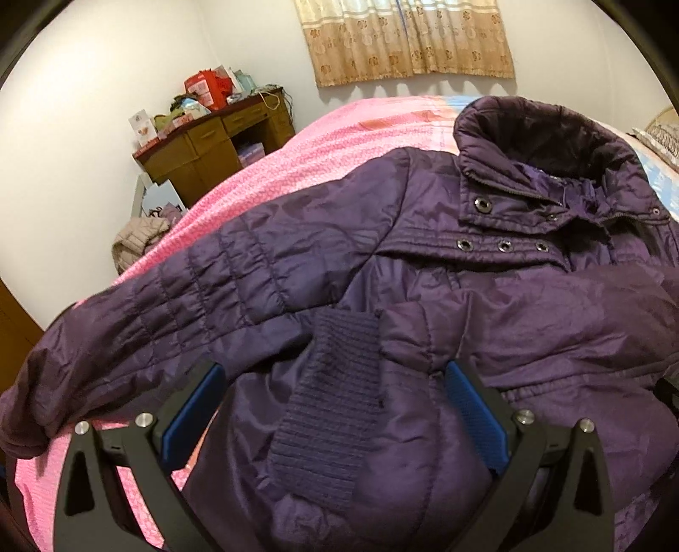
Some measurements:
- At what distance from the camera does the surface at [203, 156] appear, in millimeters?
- 1047 mm.
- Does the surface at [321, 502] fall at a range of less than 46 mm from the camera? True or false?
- false
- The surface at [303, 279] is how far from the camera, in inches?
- It's about 4.8 in away.
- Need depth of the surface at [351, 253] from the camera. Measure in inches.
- That's 5.4 in.
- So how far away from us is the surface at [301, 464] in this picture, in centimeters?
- 7.1 cm from the camera.
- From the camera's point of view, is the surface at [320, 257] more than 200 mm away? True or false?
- false
